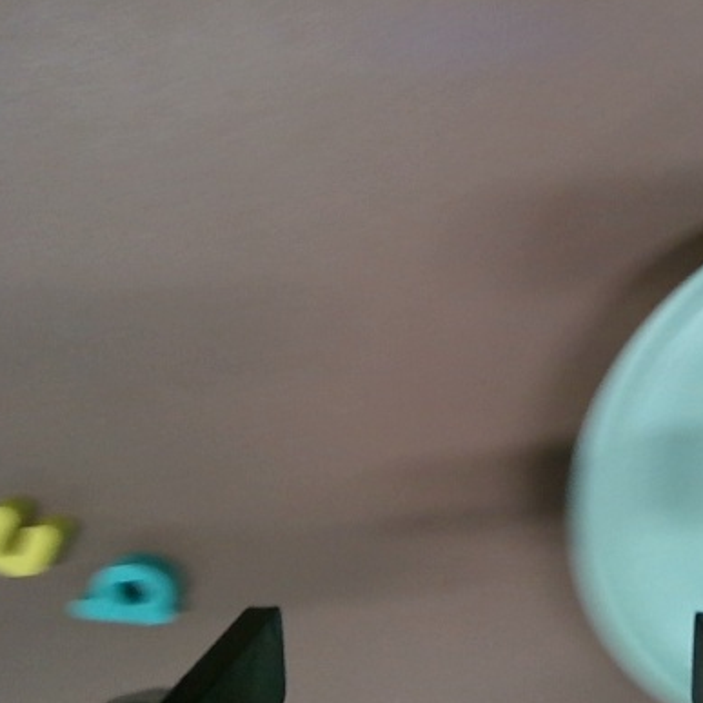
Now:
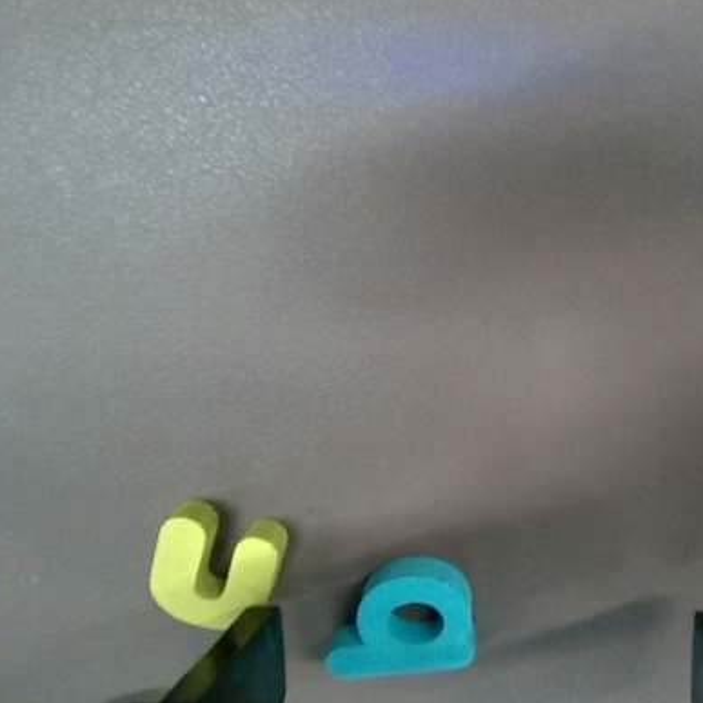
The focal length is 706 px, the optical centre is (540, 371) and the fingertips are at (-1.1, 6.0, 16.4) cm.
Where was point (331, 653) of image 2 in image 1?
[72, 601]
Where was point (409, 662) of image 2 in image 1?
[119, 615]
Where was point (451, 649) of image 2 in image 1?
[146, 611]
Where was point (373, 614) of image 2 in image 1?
[104, 583]
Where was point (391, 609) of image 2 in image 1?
[116, 582]
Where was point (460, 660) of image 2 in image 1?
[151, 619]
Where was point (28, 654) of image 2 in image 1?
out of view
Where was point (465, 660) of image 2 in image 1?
[156, 619]
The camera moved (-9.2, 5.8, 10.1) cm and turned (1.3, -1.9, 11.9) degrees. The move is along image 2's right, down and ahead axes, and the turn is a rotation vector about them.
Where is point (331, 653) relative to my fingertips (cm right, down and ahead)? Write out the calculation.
In image 1: (72, 601)
Lens distortion: small
Corrected for the turn = (72, 601) rotated by (-1.3, 1.9, -11.9) degrees = (159, 702)
Shift in x = 159 - 331 = -172 px
Pixels from centre = 159 - 540 = -381 px
Depth = (focal length * move right - pixels from centre * move ahead) / shift = (706 * (-9.2) - (-381) * 10.1) / (-172) = (-6495.2 - (-3848.1)) / (-172) = -2647.1 / (-172) = 15.4 cm
Right of the camera = (x - centre x) * depth / focal length = (331 - 540) * 15.4 / 706 = -4.6 cm
Down from the camera = (y - centre y) * depth / focal length = (653 - 371) * 15.4 / 706 = 6.2 cm
Offset = (right, down, depth) - fingertips = (-4.6, 6.2, 15.4) - (-1.1, 6.0, 16.4) = (-3.5, 0.2, -1.0) cm
If I closed now, would that point be between the fingertips? maybe
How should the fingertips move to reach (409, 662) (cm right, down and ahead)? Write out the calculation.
In image 1: (119, 615)
Lens distortion: small
Corrected for the turn = (119, 615) rotated by (-1.3, 1.9, -11.9) degrees = (206, 707)
Shift in x = 206 - 409 = -203 px
Pixels from centre = 206 - 540 = -334 px
Depth = (focal length * move right - pixels from centre * move ahead) / shift = (706 * (-9.2) - (-334) * 10.1) / (-203) = (-6495.2 - (-3373.4)) / (-203) = -3121.8 / (-203) = 15.4 cm
Right of the camera = (x - centre x) * depth / focal length = (409 - 540) * 15.4 / 706 = -2.9 cm
Down from the camera = (y - centre y) * depth / focal length = (662 - 371) * 15.4 / 706 = 6.3 cm
Offset = (right, down, depth) - fingertips = (-2.9, 6.3, 15.4) - (-1.1, 6.0, 16.4) = (-1.8, 0.3, -1.0) cm
If I closed now, would that point be between the fingertips? yes
